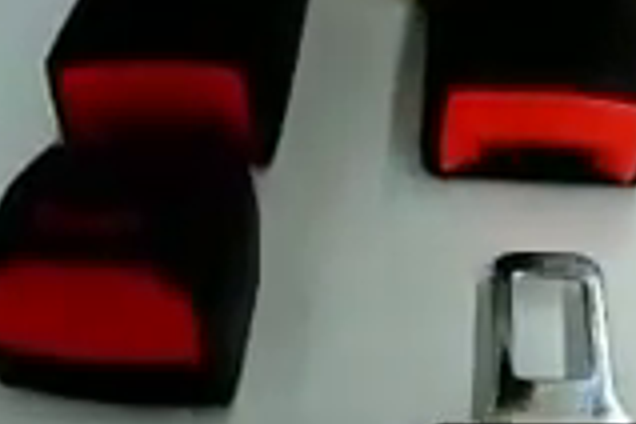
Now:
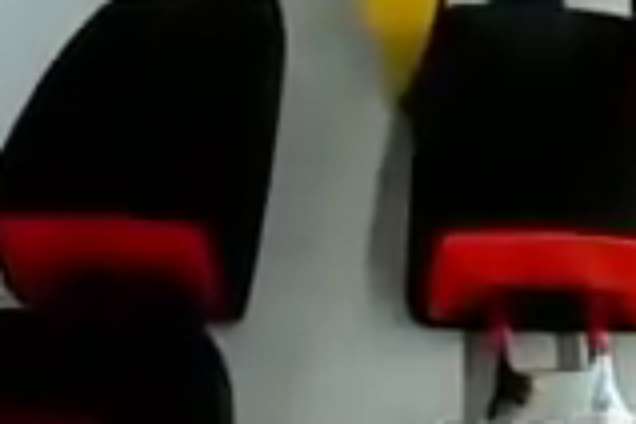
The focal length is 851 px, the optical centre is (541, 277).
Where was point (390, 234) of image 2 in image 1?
[405, 101]
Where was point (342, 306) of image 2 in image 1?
[358, 155]
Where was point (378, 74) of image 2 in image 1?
out of view
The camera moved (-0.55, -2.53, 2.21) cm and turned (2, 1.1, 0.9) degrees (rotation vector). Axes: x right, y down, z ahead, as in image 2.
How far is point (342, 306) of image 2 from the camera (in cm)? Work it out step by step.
Same point in image 1: (358, 155)
Lens distortion: small
Corrected for the turn = (358, 155) rotated by (-2, -1.1, -0.9) degrees = (340, 188)
Disparity in y = 188 − 306 = -118 px
Pixels from centre = 188 − 277 = -89 px
Depth = (focal length × move down − pixels from centre × move ahead) / disparity = (851 × (-2.53) − (-89) × 2.21) / (-118) = (-2153.03 − (-196.69)) / (-118) = -1956.34 / (-118) = 16.6 cm
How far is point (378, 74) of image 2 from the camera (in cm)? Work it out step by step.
Same point in image 1: out of view, so can't triangulate
Depth ≈ 19.8 cm
